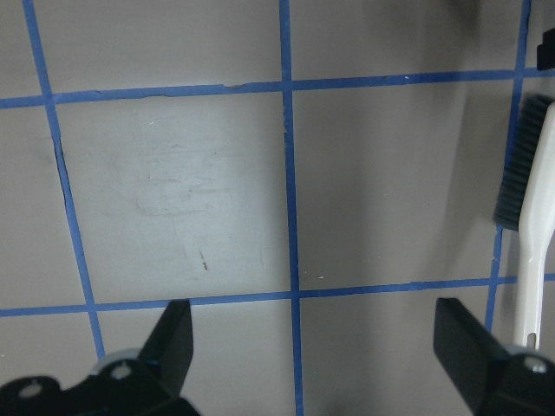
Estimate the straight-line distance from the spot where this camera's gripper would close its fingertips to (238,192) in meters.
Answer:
0.294

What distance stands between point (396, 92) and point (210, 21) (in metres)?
0.198

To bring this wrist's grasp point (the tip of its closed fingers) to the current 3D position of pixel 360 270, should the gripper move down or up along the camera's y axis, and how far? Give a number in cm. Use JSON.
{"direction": "down", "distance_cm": 3.6}

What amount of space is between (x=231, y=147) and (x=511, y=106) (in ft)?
0.977

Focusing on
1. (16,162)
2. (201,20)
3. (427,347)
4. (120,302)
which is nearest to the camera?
(201,20)

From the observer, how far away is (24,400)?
3.46 inches

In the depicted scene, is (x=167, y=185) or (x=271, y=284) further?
(x=271, y=284)

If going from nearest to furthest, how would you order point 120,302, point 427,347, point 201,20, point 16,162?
1. point 201,20
2. point 16,162
3. point 120,302
4. point 427,347

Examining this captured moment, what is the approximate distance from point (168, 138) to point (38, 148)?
13.4 centimetres

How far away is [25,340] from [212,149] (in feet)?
1.070

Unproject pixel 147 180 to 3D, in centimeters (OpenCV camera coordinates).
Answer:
(-14.6, -2.8, 43.3)

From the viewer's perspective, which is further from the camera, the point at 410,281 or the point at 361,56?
the point at 410,281

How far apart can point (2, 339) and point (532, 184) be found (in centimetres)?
61.5

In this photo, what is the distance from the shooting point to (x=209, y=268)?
466 mm

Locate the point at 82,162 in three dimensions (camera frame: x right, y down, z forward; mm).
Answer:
(-211, -47, 424)

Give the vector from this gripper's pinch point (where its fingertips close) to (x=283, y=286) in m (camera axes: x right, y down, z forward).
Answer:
(-0.013, 0.055, 0.318)

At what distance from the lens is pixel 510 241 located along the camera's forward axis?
18.65 inches

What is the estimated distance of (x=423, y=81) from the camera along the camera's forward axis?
1.364 ft

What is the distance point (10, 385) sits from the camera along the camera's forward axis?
9.3 centimetres

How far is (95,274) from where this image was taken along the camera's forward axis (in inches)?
18.19

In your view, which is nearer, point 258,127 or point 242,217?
point 258,127

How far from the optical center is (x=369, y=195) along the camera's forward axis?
0.449 m

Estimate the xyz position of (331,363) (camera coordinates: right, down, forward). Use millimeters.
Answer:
(59, 198, 512)

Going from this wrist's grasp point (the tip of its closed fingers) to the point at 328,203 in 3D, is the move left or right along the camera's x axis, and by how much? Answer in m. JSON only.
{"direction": "right", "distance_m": 0.037}

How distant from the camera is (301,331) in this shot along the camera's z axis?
497mm

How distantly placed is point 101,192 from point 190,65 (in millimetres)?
166

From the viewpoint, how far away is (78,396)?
0.097 m
